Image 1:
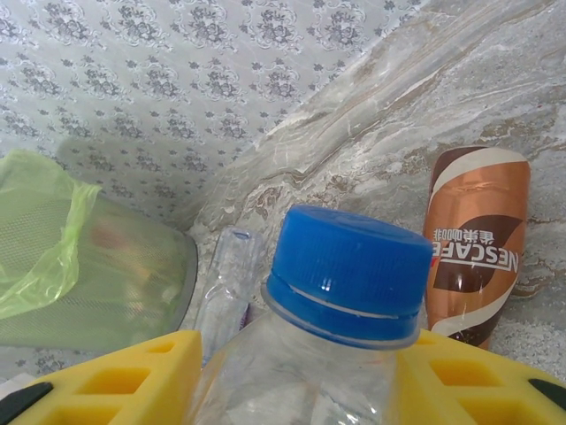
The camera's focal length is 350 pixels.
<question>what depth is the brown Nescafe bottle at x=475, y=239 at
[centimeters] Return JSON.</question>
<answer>{"result_cm": 20}</answer>
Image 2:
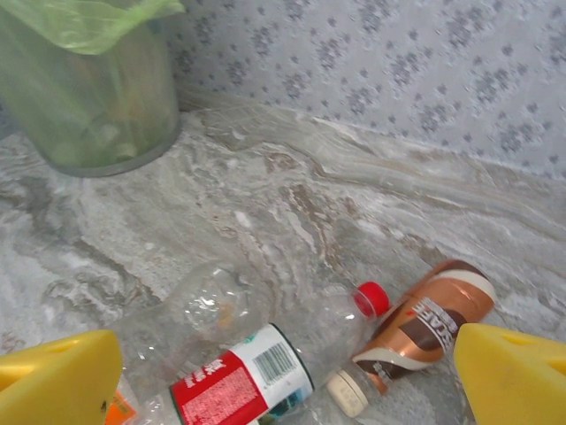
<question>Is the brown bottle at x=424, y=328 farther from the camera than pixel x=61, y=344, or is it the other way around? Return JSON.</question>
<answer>{"result": "brown bottle at x=424, y=328"}</answer>
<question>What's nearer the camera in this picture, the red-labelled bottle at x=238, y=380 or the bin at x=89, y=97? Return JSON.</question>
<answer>{"result": "red-labelled bottle"}</answer>
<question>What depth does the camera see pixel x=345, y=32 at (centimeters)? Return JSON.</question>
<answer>{"result_cm": 50}</answer>
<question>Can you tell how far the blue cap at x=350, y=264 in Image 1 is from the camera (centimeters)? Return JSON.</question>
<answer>{"result_cm": 6}</answer>
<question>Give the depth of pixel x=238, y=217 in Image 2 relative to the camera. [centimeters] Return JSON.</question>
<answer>{"result_cm": 43}</answer>
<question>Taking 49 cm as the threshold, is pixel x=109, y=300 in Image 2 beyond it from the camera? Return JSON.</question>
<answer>{"result": false}</answer>
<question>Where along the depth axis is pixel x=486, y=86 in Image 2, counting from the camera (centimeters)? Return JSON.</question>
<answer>{"result_cm": 46}</answer>
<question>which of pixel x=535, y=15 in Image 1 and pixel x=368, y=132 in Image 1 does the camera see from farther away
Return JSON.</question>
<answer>{"result": "pixel x=368, y=132 in Image 1"}</answer>
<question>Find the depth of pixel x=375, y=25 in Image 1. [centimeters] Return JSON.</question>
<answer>{"result_cm": 44}</answer>
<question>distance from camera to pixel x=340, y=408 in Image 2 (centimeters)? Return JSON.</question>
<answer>{"result_cm": 29}</answer>
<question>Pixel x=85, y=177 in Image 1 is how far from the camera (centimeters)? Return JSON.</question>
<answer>{"result_cm": 67}</answer>
